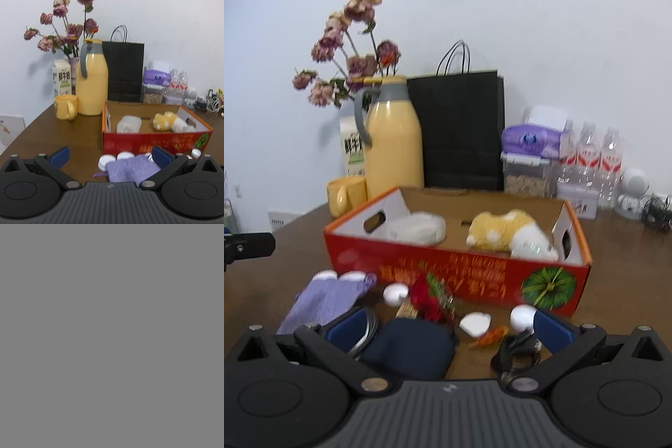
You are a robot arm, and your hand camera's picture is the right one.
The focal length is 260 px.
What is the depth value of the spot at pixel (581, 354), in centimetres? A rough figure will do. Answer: 6 centimetres from the camera.
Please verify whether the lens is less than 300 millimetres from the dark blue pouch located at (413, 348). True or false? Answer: true
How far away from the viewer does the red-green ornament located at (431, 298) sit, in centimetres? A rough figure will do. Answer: It's about 24 centimetres away.
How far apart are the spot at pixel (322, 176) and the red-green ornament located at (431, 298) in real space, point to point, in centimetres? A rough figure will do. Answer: Close to 91 centimetres.
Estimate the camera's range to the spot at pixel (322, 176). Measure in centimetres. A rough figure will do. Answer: That's 95 centimetres.
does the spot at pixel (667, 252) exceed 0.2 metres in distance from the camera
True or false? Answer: true
